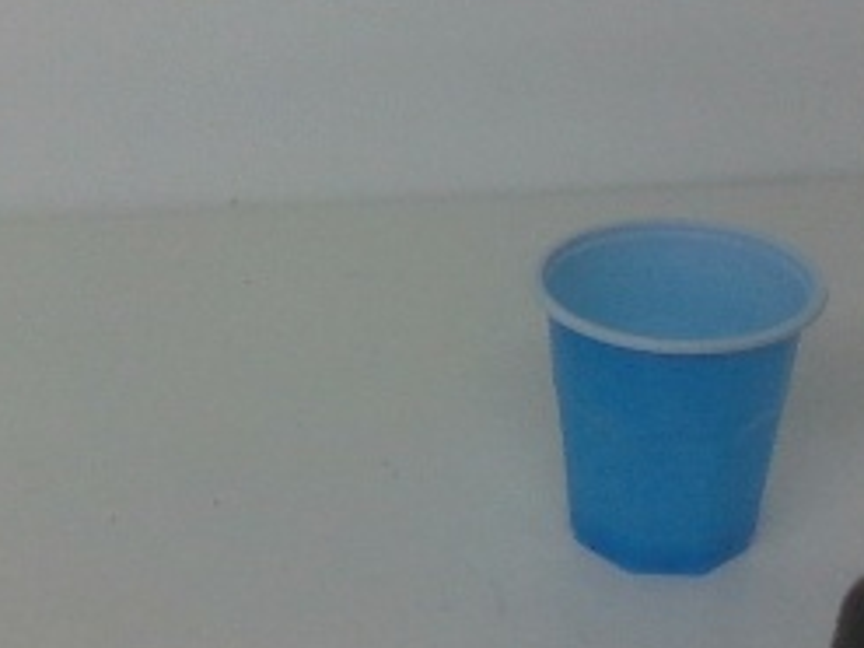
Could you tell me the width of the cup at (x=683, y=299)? roughly 5.5 cm
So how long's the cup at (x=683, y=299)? It comes to about 9.2 cm.
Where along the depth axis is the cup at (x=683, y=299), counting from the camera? The camera is 42.5 cm from the cup at (x=683, y=299).
